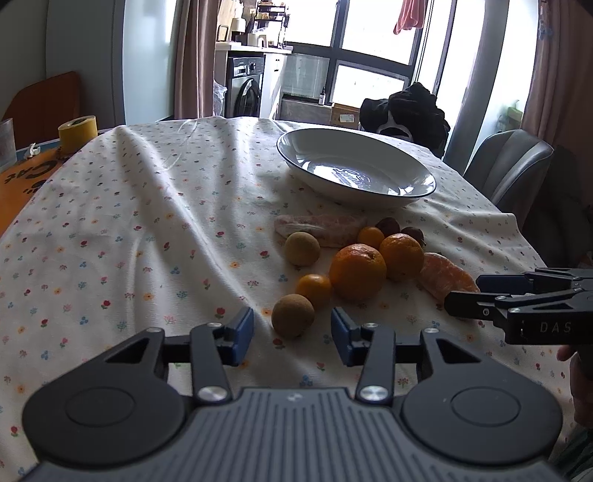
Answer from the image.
[request] Where in the image do you see a small brown fruit, and how far from the camera (in cm)?
[reply] x=293, y=315, 15.9 centimeters
